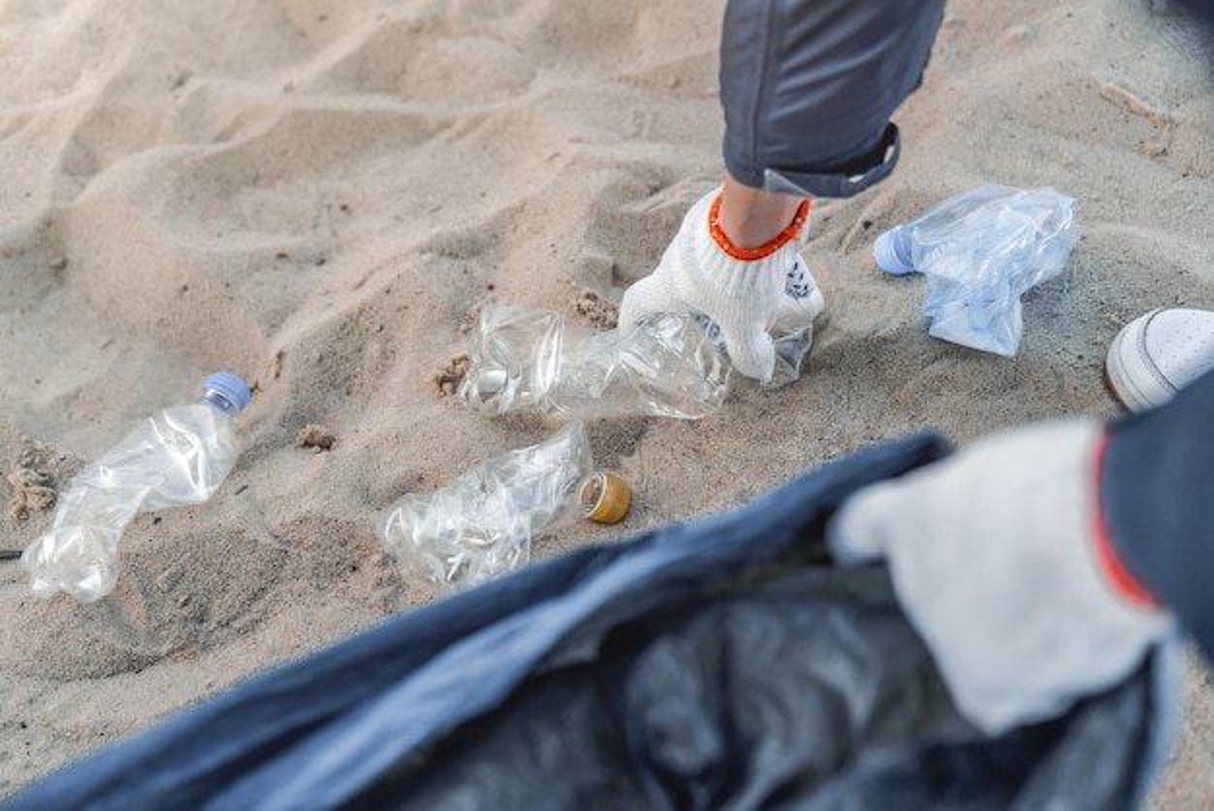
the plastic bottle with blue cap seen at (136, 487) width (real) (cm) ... 5.5
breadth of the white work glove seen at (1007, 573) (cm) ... 9.8
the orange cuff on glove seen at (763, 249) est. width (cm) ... 6.1
